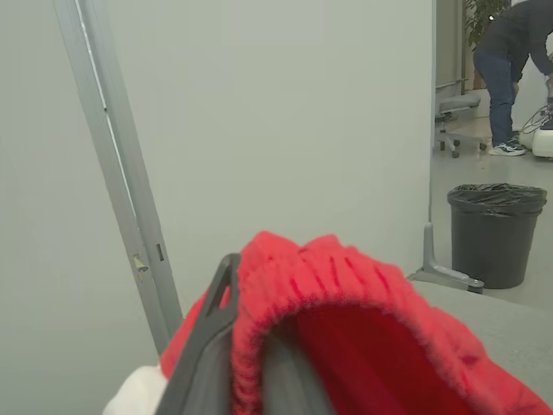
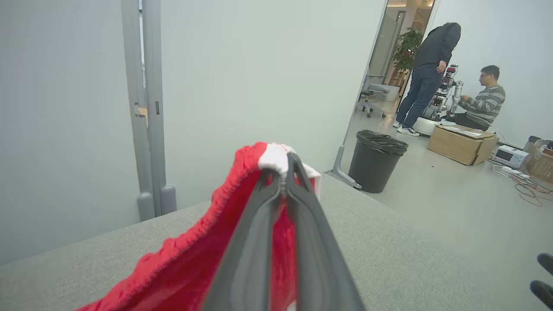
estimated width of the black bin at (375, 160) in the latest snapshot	24.2 centimeters
